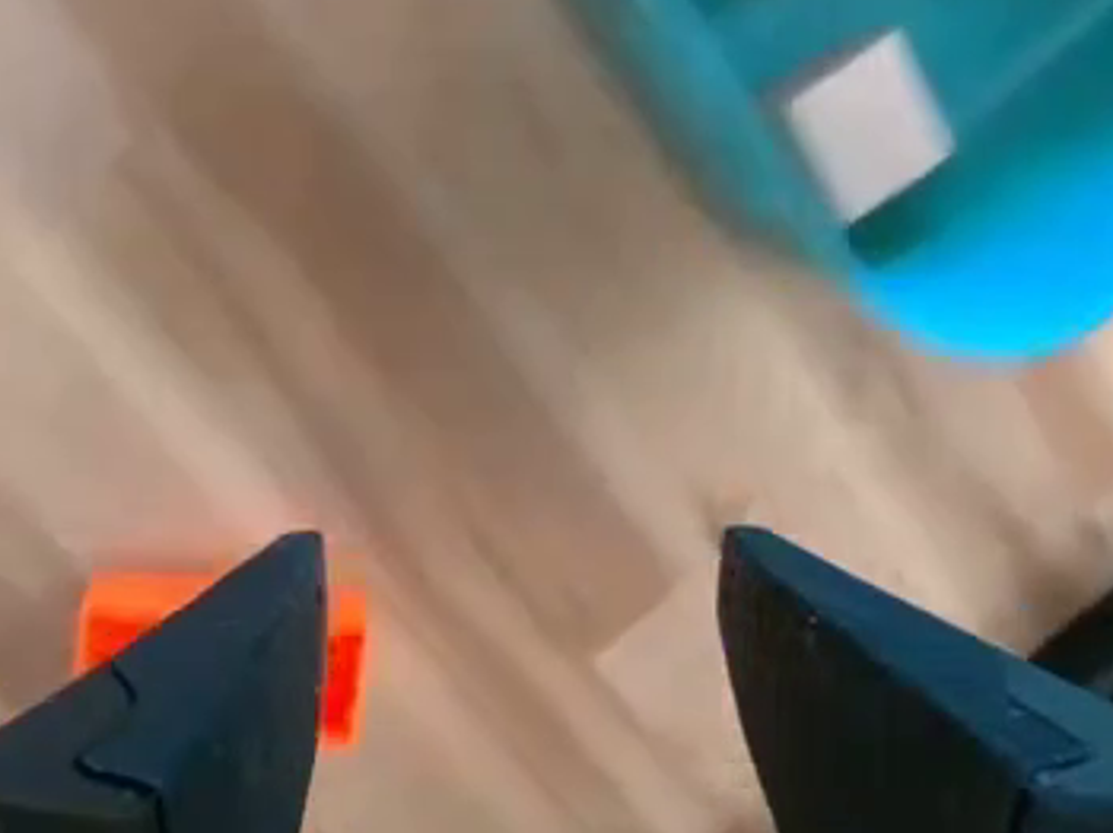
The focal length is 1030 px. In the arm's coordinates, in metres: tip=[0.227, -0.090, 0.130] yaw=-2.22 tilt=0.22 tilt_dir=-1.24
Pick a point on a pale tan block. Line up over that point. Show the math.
Pale tan block: pixel (872, 135)
Spot straight below the gripper: (405, 370)
Gap right in the image: about 0.102 m
Gap up in the image: about 0.055 m
Image right, in the arm's axes = (cos(yaw), sin(yaw)) = (cos(-2.22), sin(-2.22)) = (-0.605, -0.797)
Image up, in the arm's axes = (-sin(yaw), cos(yaw)) = (0.797, -0.605)
Move = gap right * image right + gap up * image up = 0.102 * (-0.605, -0.797) + 0.055 * (0.797, -0.605) = (-0.018, -0.115) m
Target = tip + move = (0.227, -0.090) + (-0.018, -0.115) = (0.209, -0.205) m
Length of the move = sqrt((-0.018)^2 + (-0.115)^2) = 0.116 m
Already lined up (within 0.02 m)? 0.116 >= 0.02, so no
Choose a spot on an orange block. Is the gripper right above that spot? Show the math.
Orange block: pixel (138, 596)
Spot straight below the gripper: (405, 370)
Gap right in the image: about -0.064 m
Gap up in the image: about -0.051 m
Image right, in the arm's axes = (cos(yaw), sin(yaw)) = (cos(-2.22), sin(-2.22)) = (-0.605, -0.797)
Image up, in the arm's axes = (-sin(yaw), cos(yaw)) = (0.797, -0.605)
Move = gap right * image right + gap up * image up = -0.064 * (-0.605, -0.797) + (-0.051) * (0.797, -0.605) = (-0.002, 0.082) m
Target = tip + move = (0.227, -0.090) + (-0.002, 0.082) = (0.225, -0.008) m
Length of the move = sqrt((-0.002)^2 + 0.082^2) = 0.082 m
Lined up (within 0.02 m)? 0.082 >= 0.02, so no
